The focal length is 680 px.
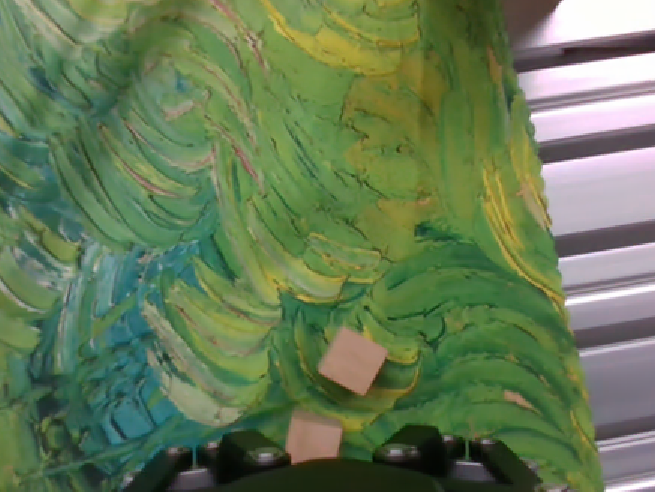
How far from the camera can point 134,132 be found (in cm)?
27.7

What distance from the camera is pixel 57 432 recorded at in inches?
10.66

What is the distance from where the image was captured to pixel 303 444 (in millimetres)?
256

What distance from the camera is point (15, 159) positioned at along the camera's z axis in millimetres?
274

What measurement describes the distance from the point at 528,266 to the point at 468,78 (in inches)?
3.27

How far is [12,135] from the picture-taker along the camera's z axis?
0.901 ft

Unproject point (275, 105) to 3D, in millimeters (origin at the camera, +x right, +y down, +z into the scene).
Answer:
(-22, -58, 281)

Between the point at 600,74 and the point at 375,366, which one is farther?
the point at 600,74

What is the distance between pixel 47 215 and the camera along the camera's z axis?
0.899 feet

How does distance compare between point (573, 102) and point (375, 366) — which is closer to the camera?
point (375, 366)

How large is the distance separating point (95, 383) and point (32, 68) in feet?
0.42

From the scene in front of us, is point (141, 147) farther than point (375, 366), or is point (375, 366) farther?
point (141, 147)

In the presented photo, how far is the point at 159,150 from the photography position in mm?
278

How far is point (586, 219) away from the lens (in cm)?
28.5

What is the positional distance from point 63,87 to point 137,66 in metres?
0.03

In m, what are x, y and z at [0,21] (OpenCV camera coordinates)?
(-0.131, -0.090, 0.278)

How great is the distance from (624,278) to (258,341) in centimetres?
15.6

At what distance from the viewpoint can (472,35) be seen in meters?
0.29

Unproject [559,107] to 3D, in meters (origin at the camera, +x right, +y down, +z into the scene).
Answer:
(0.099, -0.059, 0.287)

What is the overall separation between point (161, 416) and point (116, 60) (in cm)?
14.4

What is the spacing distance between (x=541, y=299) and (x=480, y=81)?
0.10 meters
